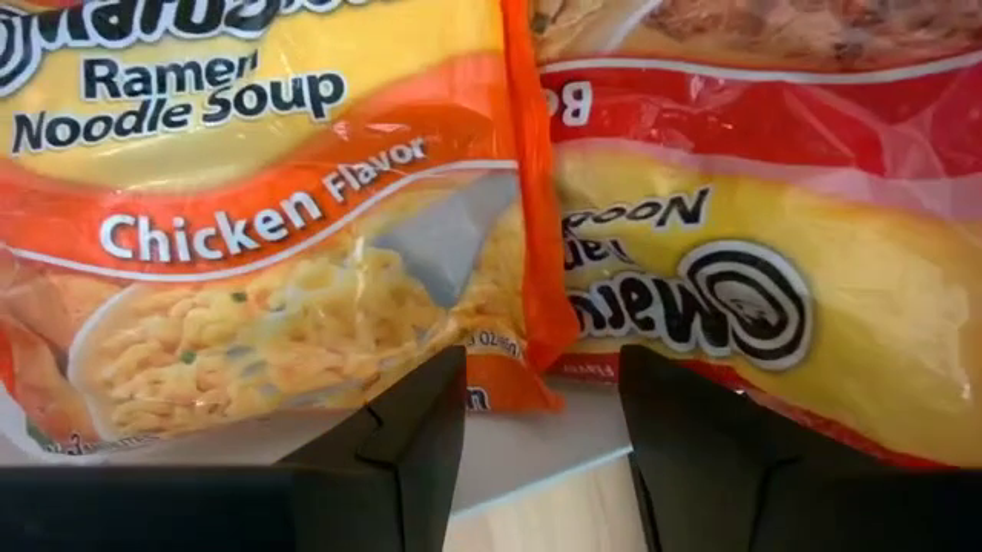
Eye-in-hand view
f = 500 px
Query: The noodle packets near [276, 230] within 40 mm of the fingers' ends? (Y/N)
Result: N
